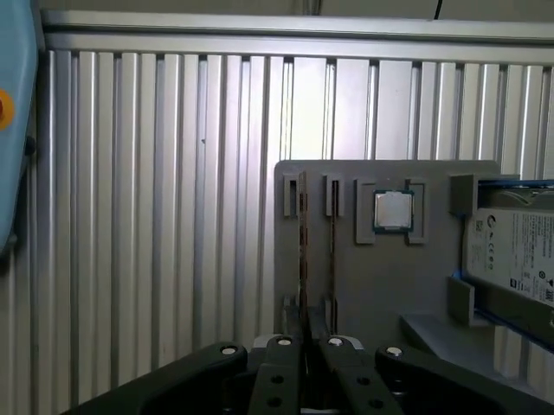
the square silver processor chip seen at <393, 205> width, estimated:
32 millimetres
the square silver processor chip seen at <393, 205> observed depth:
299 millimetres
